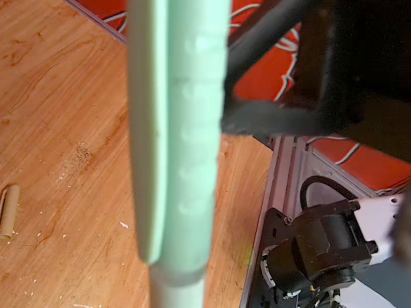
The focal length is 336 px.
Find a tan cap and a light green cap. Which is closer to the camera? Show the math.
Tan cap: at (7, 216), depth ≈ 35.7 cm
Light green cap: at (178, 103), depth ≈ 5.0 cm
Depths: 5.0 < 35.7
Closer: light green cap
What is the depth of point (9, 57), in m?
0.470
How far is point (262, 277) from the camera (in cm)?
47.1
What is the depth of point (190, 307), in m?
0.067
